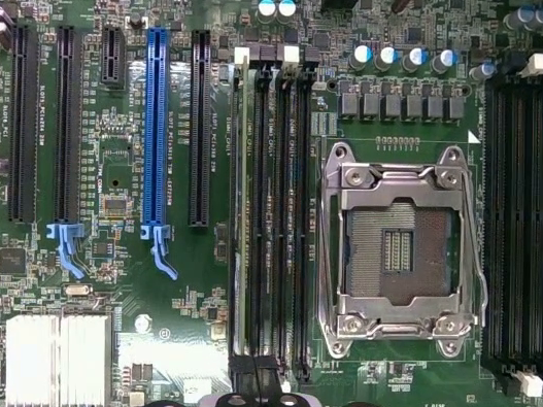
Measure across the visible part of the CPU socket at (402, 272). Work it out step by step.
True size: about 8.3 cm
Edges: (402, 165), (402, 339)
Size in pixels = 339 - 165 = 174 px
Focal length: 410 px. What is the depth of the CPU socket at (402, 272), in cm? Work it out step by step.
Depth = focal length * true size / size in pixels = 410 * 8.3 / 174 = 19.6 cm
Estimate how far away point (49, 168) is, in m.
0.19
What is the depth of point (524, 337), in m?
0.20
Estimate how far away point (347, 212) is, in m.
0.19
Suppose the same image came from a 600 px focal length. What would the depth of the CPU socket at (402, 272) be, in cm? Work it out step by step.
Depth = focal length * true size / size in pixels = 600 * 8.3 / 174 = 28.6 cm
